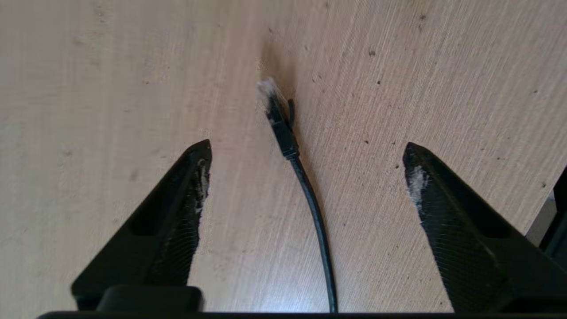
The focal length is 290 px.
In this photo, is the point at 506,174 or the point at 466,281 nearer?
the point at 466,281

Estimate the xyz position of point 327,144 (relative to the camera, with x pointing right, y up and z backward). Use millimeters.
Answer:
(25, 10, -165)

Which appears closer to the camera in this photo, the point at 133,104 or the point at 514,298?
the point at 514,298

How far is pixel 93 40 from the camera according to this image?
0.16 metres

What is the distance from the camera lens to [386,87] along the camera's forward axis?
15.4cm

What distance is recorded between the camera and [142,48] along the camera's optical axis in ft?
0.52

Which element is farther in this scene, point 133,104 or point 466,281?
point 133,104

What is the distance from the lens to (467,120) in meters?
0.16

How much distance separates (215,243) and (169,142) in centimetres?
7.1

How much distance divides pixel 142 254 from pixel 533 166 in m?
0.20

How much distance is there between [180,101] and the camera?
16.7cm

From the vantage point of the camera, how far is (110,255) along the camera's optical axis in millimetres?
67

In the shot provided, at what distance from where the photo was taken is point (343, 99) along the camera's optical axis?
6.19 inches

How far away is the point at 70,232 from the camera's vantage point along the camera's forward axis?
20.3 cm

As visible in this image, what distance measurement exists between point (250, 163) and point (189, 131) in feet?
0.13

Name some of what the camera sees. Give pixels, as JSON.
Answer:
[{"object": "black ethernet cable", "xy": [310, 195]}]

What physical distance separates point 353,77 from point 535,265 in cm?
11.4

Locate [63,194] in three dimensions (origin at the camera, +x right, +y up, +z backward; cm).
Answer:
(-14.7, -2.1, -19.3)
